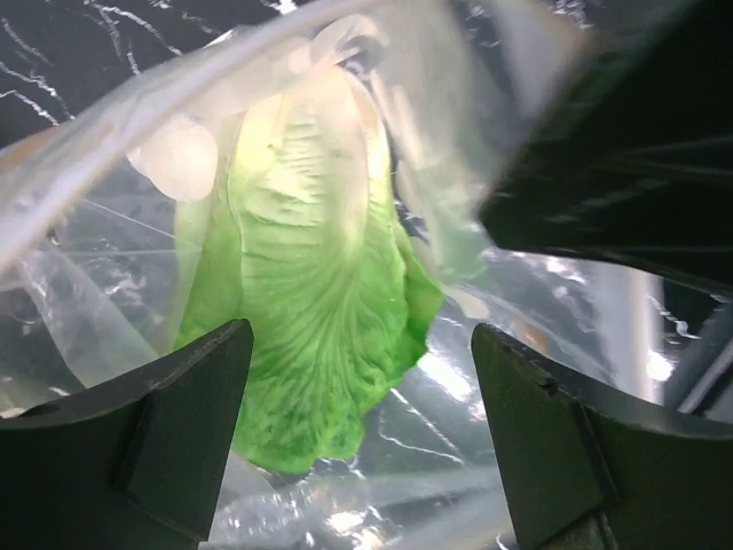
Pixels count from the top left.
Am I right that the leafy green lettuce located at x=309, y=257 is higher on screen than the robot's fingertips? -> yes
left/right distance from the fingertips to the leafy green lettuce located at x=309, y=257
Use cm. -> left by 2.1 centimetres
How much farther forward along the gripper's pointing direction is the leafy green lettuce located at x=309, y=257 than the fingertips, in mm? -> roughly 38 millimetres
